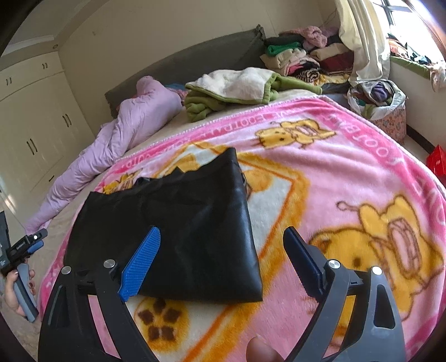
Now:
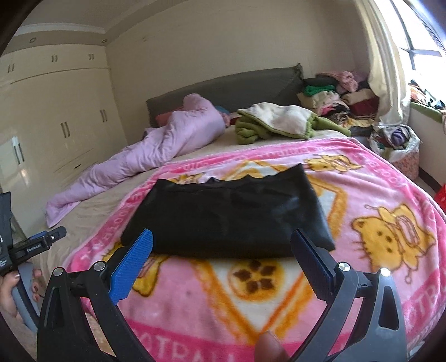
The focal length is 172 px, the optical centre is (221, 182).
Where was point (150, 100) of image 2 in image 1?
[109, 92]
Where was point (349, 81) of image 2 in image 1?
[317, 36]
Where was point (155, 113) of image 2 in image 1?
[115, 104]
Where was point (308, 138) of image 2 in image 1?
[268, 102]
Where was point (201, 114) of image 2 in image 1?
[149, 98]
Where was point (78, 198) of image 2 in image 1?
[48, 217]
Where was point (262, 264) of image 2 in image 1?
[167, 306]
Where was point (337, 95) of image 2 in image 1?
[304, 51]
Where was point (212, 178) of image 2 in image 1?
[140, 178]
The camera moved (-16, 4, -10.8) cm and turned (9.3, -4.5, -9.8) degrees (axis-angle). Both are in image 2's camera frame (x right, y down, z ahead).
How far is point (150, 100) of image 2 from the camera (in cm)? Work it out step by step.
Match in image 1: (109, 92)
Lens distortion: too large to triangulate
Depth by eye: about 215.5 cm
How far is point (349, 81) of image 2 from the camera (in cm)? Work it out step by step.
Match in image 1: (317, 36)
Lens distortion: too large to triangulate
Depth by eye: about 110.8 cm
